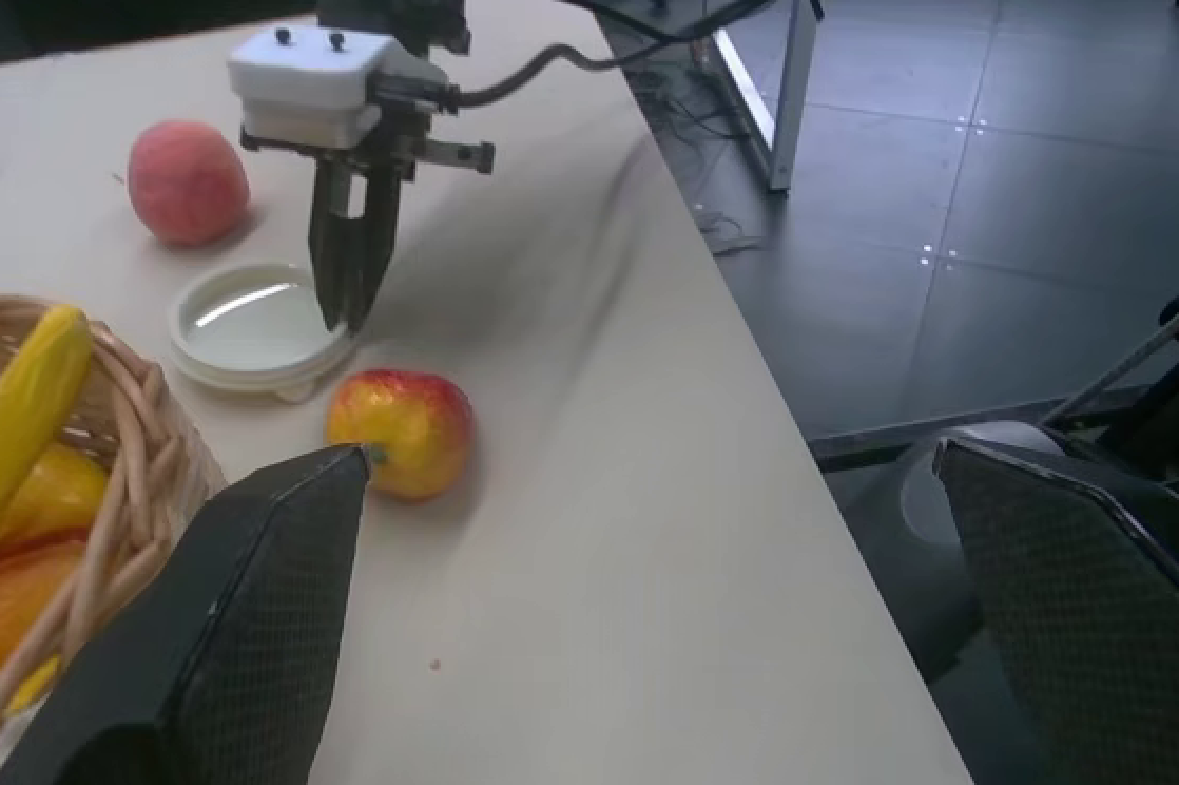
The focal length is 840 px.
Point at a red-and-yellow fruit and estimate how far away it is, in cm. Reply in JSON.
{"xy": [412, 416], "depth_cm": 30.9}
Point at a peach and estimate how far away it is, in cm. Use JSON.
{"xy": [186, 174], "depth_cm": 44.2}
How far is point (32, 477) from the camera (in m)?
0.271
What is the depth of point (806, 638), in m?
0.286
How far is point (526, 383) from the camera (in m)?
0.375
